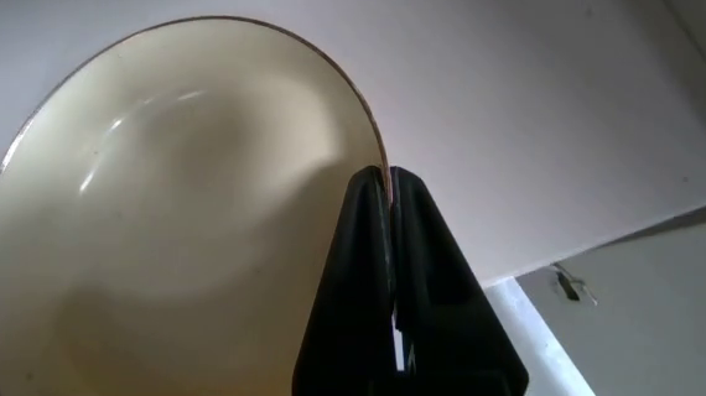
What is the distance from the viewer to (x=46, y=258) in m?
0.169

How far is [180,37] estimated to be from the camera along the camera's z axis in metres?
0.161

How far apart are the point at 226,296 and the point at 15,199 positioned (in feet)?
0.305

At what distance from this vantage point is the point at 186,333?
16.5 cm

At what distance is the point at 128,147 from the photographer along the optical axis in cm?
18.0

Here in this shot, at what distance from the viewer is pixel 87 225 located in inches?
6.98

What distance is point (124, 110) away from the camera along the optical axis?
0.580 feet

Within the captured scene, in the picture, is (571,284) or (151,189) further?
(571,284)

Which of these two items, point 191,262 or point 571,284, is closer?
point 191,262

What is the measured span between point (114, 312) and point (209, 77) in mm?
106

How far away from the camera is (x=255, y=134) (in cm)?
17.2

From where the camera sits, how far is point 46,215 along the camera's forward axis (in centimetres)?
17.0

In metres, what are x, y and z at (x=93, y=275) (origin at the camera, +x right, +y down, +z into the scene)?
(-0.111, 0.033, 0.174)

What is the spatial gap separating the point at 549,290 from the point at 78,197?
36.6cm

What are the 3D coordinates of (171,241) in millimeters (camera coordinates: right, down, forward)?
(-78, 19, 175)

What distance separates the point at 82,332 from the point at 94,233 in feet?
0.135
